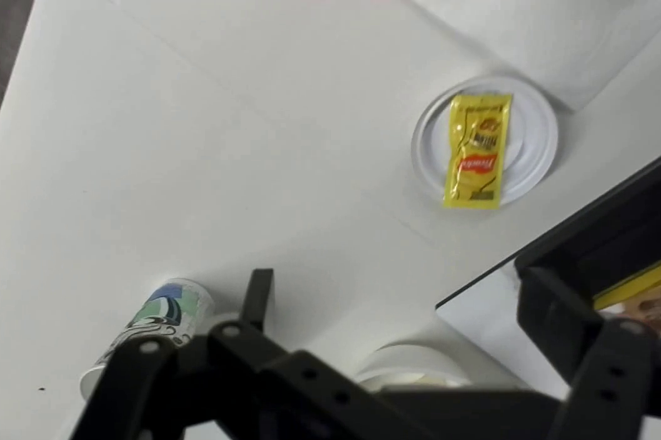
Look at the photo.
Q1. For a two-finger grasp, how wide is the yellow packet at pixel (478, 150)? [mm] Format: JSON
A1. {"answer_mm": 35}

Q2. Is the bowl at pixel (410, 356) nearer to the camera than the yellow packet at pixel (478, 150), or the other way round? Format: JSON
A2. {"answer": "yellow packet"}

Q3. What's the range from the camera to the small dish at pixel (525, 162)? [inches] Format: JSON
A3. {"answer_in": 12}

